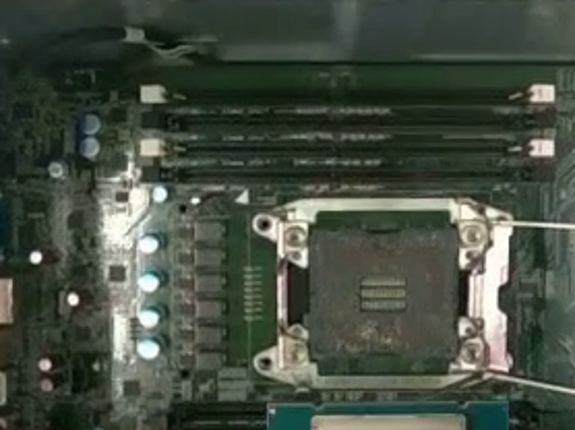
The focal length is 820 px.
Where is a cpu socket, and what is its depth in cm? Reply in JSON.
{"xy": [387, 286], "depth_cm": 32.7}
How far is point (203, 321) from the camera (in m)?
0.328
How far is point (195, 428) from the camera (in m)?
0.326
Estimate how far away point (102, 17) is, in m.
0.257
